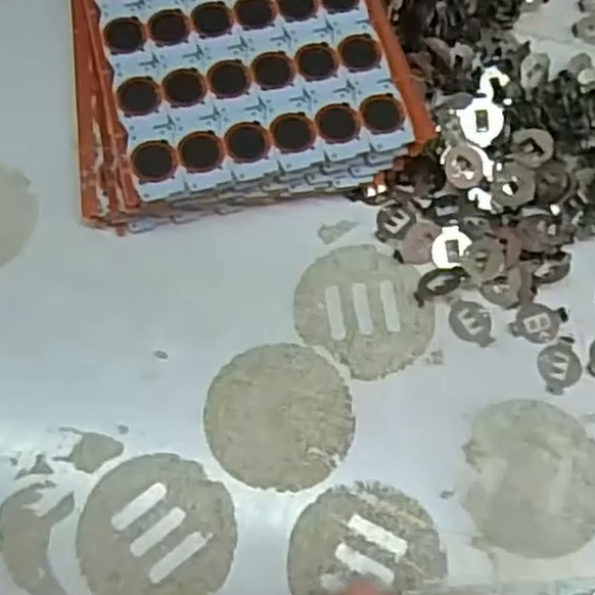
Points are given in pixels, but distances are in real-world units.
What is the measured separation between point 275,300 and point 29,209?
4.27 inches

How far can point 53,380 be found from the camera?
284mm

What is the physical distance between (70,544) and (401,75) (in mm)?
217

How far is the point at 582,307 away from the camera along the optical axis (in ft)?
0.997

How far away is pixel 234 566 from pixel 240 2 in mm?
223

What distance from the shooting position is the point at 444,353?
0.972 feet

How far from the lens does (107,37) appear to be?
304 mm

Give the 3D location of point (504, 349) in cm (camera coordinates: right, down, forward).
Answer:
(7.9, 2.0, 29.8)

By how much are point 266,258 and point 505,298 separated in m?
0.096

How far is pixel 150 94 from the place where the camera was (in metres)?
0.296

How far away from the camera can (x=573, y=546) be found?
0.275 metres

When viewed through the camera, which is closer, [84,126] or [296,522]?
[296,522]

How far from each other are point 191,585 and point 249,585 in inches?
0.79

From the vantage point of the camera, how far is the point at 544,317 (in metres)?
0.303

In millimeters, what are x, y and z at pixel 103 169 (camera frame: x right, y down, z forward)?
(-77, -51, 295)

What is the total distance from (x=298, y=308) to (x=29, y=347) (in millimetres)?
105

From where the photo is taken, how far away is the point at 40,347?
11.38 inches

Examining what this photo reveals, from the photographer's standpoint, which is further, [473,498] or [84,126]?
[84,126]

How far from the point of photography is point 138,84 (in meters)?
0.297

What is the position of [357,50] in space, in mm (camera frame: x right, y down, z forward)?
(24, -101, 308)
